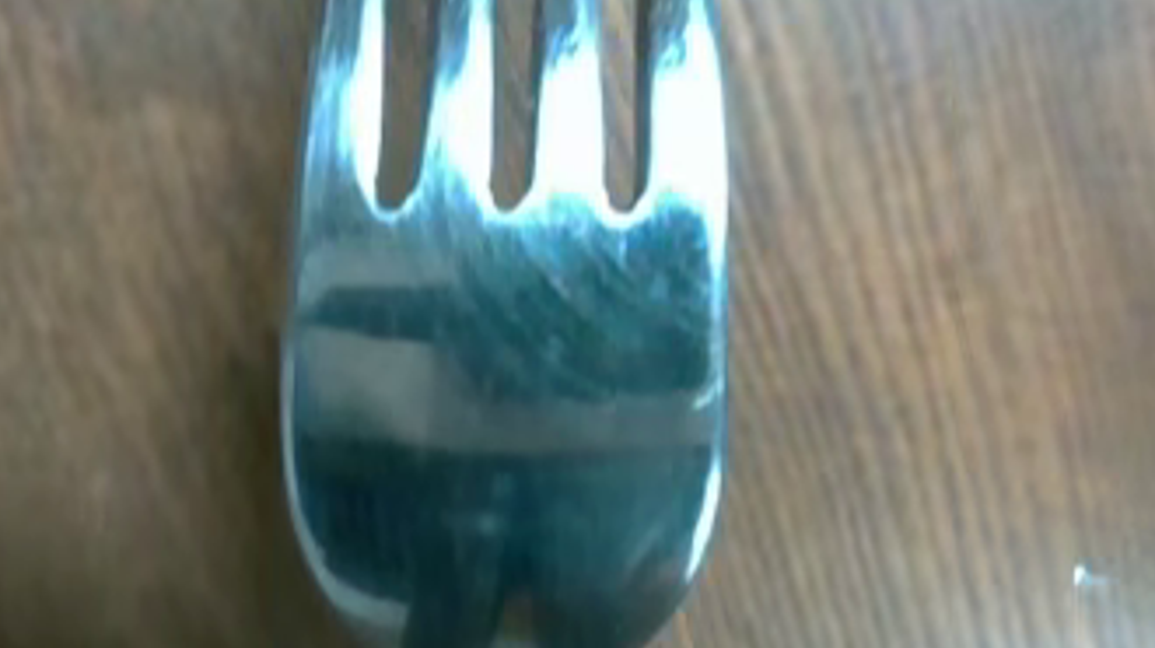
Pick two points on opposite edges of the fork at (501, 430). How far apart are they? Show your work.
Physical size ~ 3.1 cm
Endpoints: (285, 432), (722, 428)
Apparent size = sqrt((722 - 285)**2 + (432 - 428)**2) = 437 px
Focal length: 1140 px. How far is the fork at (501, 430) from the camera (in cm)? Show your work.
Depth = focal length * physical size / apparent size = 1140 * 3.1 / 437 = 8.1 cm
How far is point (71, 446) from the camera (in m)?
0.089
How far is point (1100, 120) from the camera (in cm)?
9.2
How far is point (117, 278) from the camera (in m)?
0.086
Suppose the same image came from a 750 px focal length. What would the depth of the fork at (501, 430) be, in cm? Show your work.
Depth = focal length * physical size / apparent size = 750 * 3.1 / 437 = 5.3 cm
